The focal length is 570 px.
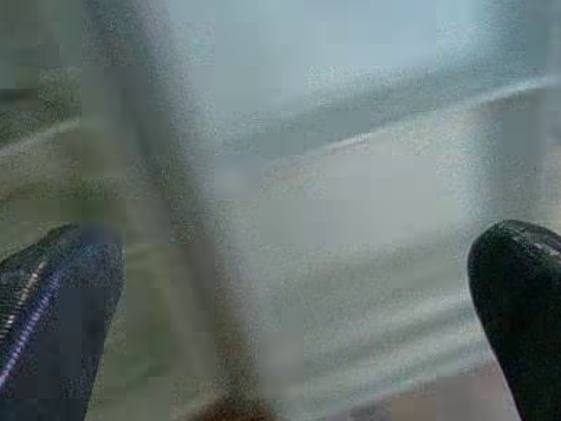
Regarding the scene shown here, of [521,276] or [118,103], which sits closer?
[521,276]

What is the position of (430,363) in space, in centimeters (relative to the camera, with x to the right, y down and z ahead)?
(17.4, 17.9, 66.0)

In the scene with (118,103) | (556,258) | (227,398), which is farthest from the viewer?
(227,398)

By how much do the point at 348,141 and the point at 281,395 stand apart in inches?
11.90

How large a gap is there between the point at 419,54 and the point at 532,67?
0.102 metres

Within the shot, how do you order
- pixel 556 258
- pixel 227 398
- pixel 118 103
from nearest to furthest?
pixel 556 258 → pixel 118 103 → pixel 227 398

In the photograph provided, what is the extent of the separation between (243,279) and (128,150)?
0.164 m

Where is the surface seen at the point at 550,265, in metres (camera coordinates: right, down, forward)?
(0.039, 0.008, 0.082)

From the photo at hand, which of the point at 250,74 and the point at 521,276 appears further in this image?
the point at 250,74

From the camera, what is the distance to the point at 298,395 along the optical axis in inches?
25.12

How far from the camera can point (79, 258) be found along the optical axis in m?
0.083

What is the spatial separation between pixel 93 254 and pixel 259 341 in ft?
1.707

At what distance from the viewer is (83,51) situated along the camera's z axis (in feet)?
1.492

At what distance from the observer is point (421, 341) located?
0.640m

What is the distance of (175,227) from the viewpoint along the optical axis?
0.563 meters

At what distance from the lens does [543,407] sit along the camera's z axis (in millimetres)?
82

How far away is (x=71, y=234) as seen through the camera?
90 millimetres

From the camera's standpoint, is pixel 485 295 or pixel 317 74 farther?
pixel 317 74

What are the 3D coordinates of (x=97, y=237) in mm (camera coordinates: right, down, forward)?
(-31, 5, 94)

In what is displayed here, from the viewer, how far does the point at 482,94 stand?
1.730ft

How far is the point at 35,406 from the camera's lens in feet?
0.219

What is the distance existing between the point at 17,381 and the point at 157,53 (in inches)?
15.42

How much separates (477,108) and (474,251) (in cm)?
53.8
